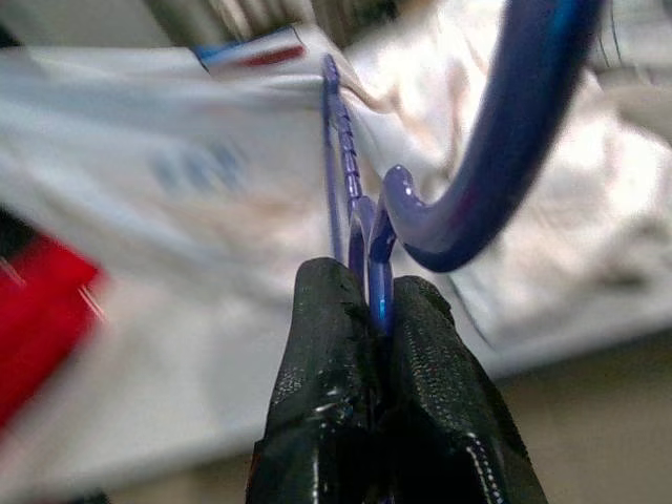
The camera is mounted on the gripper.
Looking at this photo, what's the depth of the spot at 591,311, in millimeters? approx. 191mm
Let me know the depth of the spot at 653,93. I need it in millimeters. approx. 207mm
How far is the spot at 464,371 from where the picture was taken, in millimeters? approx. 63mm
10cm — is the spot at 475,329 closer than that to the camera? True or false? false
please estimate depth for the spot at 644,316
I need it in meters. approx. 0.190m
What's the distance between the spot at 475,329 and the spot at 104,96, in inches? approx. 8.6in
